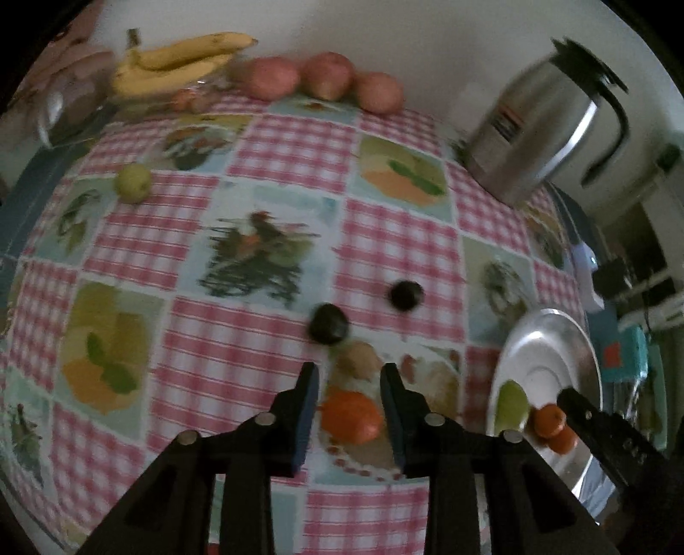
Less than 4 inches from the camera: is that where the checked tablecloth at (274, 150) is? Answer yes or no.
No.
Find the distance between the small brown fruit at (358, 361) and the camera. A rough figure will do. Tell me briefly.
From the viewpoint of this photo, the small brown fruit at (358, 361) is 7 inches away.
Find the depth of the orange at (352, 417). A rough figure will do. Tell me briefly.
The orange at (352, 417) sits 6 inches from the camera.
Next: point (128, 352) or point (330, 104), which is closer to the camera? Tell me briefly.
Of point (128, 352) and point (330, 104), the lower depth value goes to point (128, 352).
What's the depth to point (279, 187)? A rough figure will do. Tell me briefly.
The depth of point (279, 187) is 9 inches.
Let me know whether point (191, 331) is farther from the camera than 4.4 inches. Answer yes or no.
Yes.
